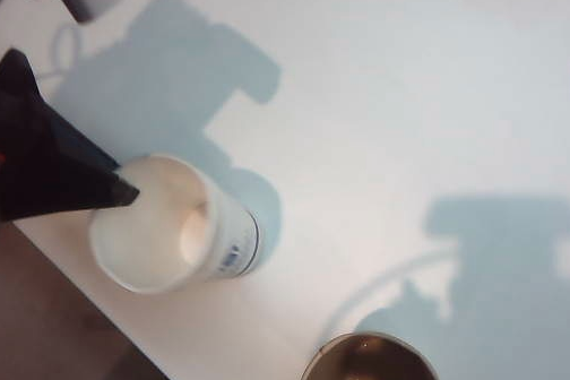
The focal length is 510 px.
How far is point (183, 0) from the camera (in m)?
0.412
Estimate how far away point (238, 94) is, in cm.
39.1
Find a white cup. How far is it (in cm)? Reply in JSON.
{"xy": [183, 232], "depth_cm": 36.7}
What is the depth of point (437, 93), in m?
0.358
